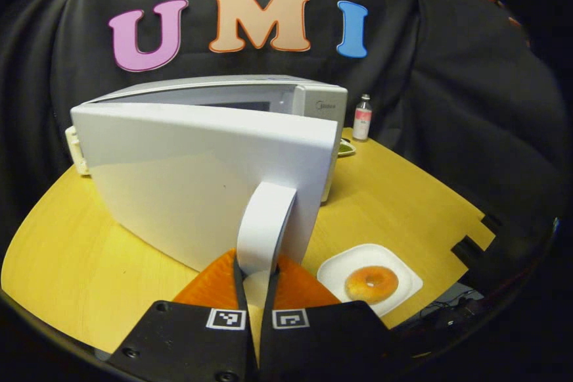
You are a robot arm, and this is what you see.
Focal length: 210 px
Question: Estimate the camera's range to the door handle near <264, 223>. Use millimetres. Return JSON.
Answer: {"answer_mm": 99}

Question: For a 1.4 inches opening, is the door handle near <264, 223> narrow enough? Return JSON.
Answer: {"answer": true}

